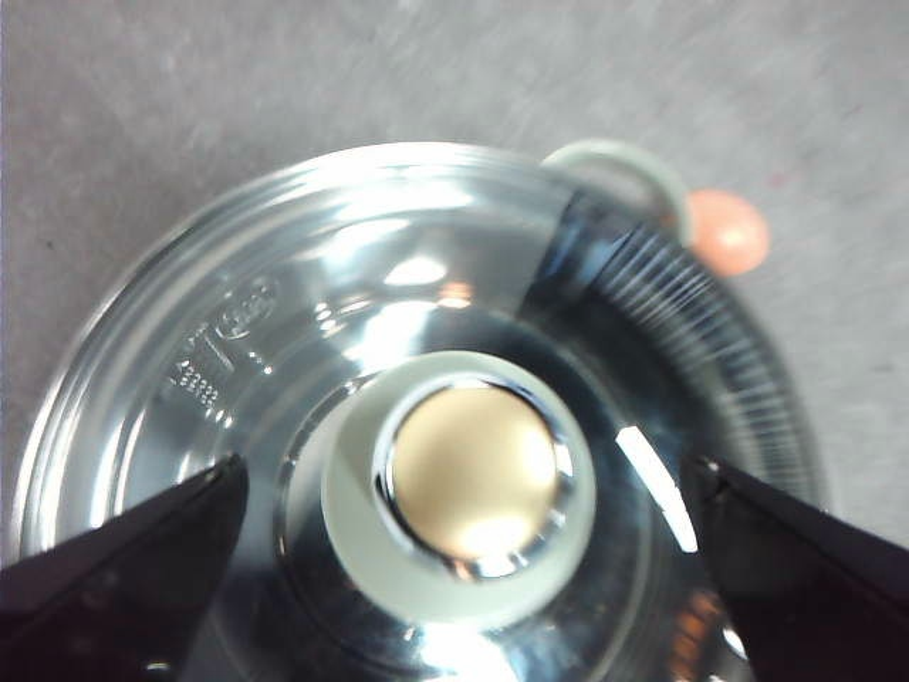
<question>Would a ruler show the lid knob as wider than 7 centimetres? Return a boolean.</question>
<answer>False</answer>
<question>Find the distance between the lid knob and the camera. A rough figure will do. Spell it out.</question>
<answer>Fifteen centimetres</answer>
